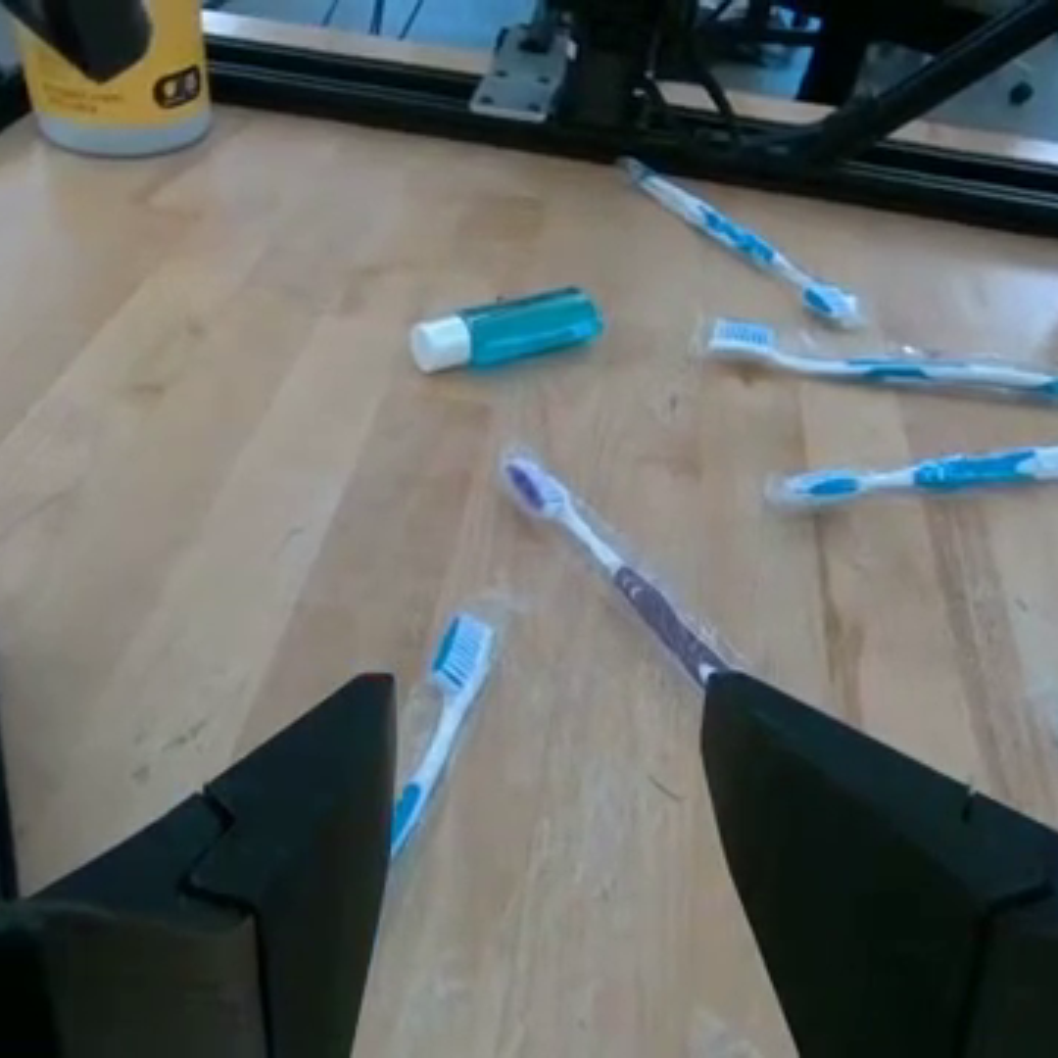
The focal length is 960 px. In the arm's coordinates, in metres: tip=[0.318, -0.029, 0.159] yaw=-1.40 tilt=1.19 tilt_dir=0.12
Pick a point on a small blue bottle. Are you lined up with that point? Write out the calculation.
Small blue bottle: at (504, 333)
Where the gripper would land if lowered vertically: below the image
Offset right in the image ≈ 0.026 m
Offset up in the image ≈ 0.324 m
Image right, in the arm's axes = (cos(yaw), sin(yaw)) = (cos(-1.40), sin(-1.40)) = (0.170, -0.985)
Image up, in the arm's axes = (-sin(yaw), cos(yaw)) = (0.985, 0.170)
Move = offset right × image right + offset up × image up = 0.026 × (0.170, -0.985) + 0.324 × (0.985, 0.170) = (0.324, 0.029) m
New position = tip + move = (0.318, -0.029) + (0.324, 0.029) = (0.642, 0.000) m
Length of the move = √(0.324² + 0.029²) = 0.325 m
Lined up (within 0.02 m)? 0.325 ≥ 0.02, so no
